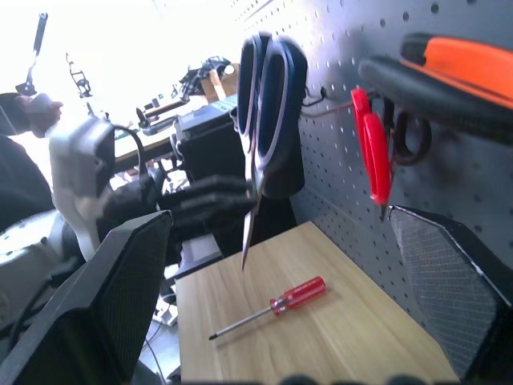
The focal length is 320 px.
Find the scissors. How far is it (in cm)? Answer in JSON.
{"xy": [273, 66], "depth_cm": 17.3}
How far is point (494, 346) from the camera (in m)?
0.061
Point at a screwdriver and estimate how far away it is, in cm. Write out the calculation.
Location: (314, 288)
Endpoints: (208, 338), (325, 283)
Size in the image = sqrt((325 - 208)^2 + (338 - 283)^2) = 129 px
True size ≈ 17.8 cm
Depth = focal length * true size / size in the image = 320 * 17.8 / 129 = 44.2 cm
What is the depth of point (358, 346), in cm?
35.4
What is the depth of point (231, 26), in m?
0.609
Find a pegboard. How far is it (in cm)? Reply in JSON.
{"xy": [462, 182], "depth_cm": 21.2}
